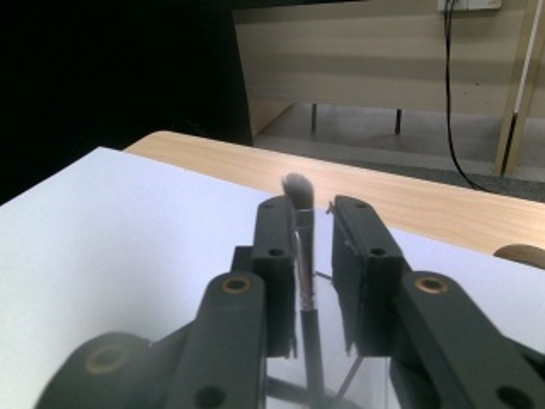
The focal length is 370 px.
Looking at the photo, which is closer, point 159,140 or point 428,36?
point 159,140

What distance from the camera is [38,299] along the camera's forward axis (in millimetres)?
315

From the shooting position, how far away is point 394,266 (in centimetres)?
7.4

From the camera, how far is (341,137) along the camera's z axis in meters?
1.829

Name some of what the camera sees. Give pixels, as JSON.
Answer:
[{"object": "makeup brush", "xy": [304, 230]}]

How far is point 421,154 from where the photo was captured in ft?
5.192

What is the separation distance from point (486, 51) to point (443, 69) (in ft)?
0.429

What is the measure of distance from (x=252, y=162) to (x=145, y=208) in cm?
14.6

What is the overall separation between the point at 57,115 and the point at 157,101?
1.167ft

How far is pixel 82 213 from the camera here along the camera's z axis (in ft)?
1.349

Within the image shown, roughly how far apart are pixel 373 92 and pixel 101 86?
0.950 meters

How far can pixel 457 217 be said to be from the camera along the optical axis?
0.329 metres

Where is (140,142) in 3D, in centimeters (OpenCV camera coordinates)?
(-20.9, -9.9, 59.1)

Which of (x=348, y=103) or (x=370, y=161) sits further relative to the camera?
(x=370, y=161)

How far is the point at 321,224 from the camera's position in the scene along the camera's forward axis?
12.89 inches

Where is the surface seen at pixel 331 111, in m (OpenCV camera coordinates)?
(0.330, -0.519, 2.061)

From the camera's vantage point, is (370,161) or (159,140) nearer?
(159,140)

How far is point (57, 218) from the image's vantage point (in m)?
0.413
